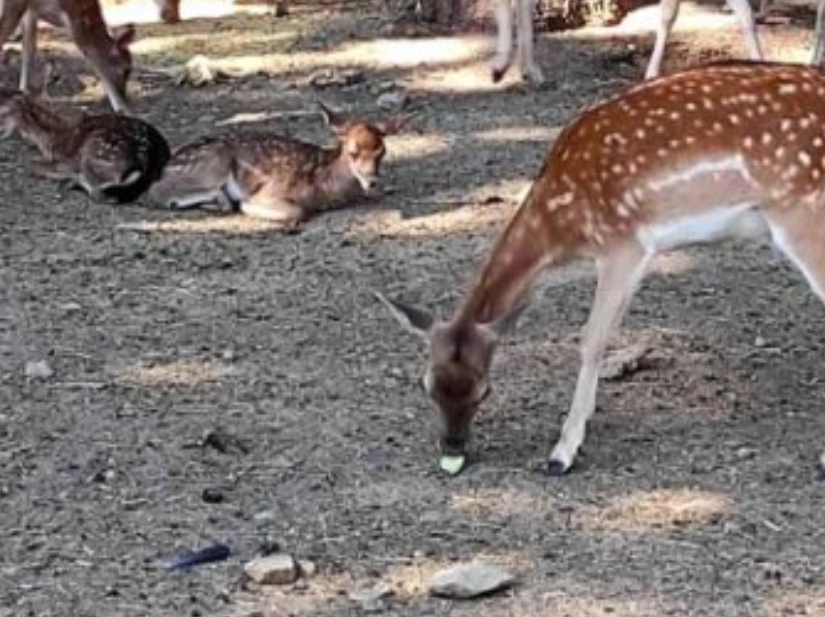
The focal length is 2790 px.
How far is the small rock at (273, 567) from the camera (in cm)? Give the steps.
Opposite edges: (242, 570), (302, 568)
True span ≈ 12.2 cm
Span in the image = √((302 - 242)² + (570 - 568)²) = 60 px
Distance from the camera = focal length · true span / span in the image = 2790 · 12.2 / 60 = 567.3 cm
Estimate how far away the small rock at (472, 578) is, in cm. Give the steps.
Opposite edges: (428, 591), (515, 574)
True span ≈ 18.1 cm
Span in the image = √((515 - 428)² + (591 - 574)²) = 89 px
Distance from the camera = focal length · true span / span in the image = 2790 · 18.1 / 89 = 567.4 cm
